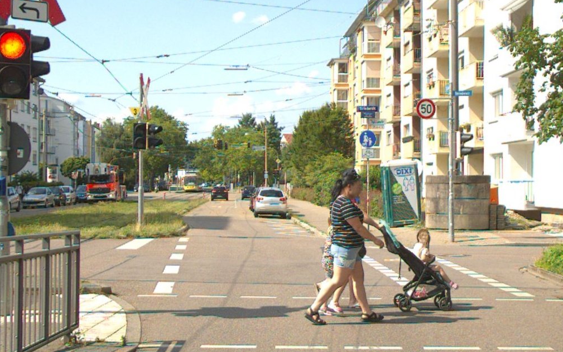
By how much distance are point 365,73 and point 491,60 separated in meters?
33.8

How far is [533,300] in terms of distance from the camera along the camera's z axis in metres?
11.8

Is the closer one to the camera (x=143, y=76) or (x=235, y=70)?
(x=143, y=76)

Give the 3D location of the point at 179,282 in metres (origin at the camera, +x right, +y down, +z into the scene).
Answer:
(-1.60, 1.59, 14.22)

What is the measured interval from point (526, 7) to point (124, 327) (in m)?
32.2

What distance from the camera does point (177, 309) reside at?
10.9 m

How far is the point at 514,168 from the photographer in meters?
38.8

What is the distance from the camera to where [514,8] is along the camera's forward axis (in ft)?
118

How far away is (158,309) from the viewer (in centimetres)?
1090

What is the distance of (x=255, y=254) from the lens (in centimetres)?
2042

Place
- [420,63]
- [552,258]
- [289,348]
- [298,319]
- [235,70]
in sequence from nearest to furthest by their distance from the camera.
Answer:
[289,348], [298,319], [552,258], [235,70], [420,63]

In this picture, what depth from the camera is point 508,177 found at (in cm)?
3913

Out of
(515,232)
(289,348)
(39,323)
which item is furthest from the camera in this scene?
(515,232)

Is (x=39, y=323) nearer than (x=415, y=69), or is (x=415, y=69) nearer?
(x=39, y=323)

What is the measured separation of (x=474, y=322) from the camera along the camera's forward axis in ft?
32.1

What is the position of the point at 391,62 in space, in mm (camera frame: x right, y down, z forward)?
(8586, -8469, 69933)

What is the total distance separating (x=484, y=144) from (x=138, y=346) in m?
36.3

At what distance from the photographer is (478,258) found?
19725 mm

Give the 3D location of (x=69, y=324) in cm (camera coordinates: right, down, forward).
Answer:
(-188, 126, 810)

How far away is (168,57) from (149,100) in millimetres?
3825

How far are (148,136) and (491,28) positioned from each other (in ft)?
68.7

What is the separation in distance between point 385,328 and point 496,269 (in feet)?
26.2

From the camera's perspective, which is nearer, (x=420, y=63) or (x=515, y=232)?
(x=515, y=232)
